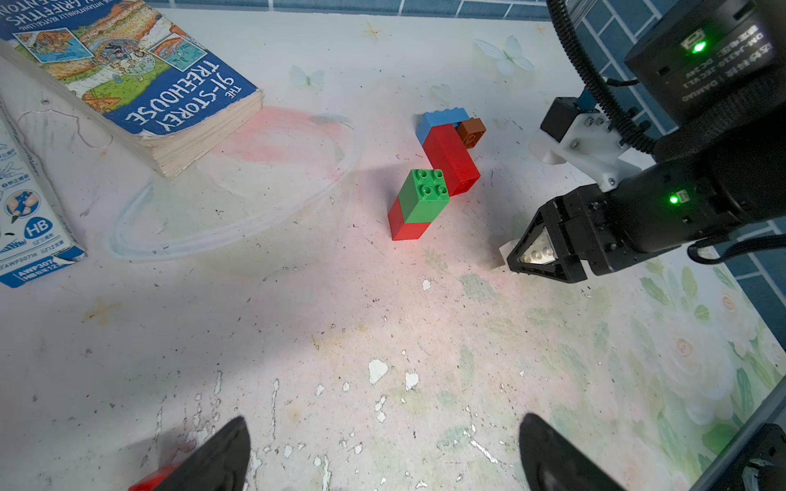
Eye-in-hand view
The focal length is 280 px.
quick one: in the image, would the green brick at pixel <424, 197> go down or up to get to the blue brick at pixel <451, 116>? up
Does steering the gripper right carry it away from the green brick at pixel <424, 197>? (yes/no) no
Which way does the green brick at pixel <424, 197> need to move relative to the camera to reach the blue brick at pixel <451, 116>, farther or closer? farther
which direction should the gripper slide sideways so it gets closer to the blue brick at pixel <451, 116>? right
